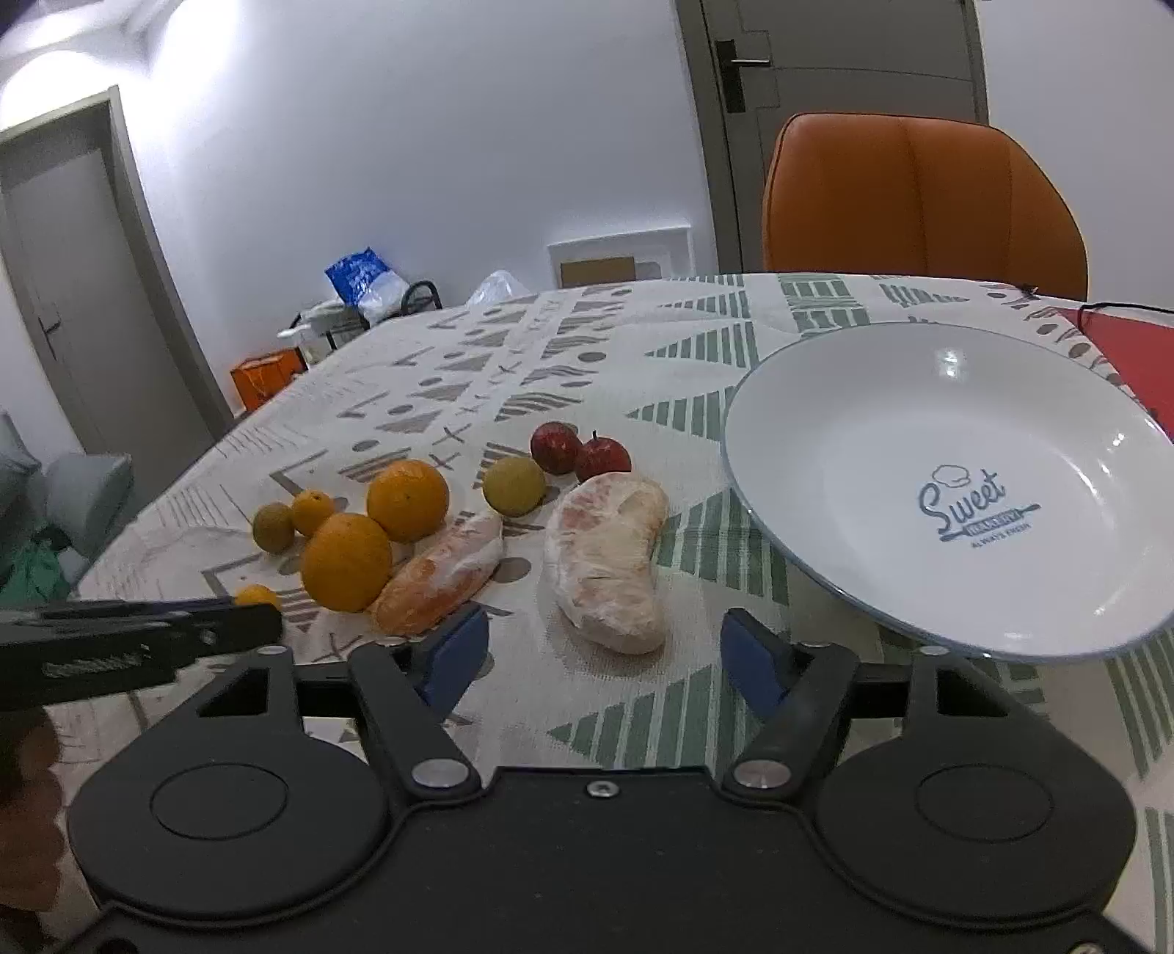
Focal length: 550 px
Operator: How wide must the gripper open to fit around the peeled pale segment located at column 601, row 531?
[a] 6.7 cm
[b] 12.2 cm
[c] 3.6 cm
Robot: [c]
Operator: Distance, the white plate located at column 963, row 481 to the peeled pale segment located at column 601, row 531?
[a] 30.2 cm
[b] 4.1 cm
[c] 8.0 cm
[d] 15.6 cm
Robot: [d]
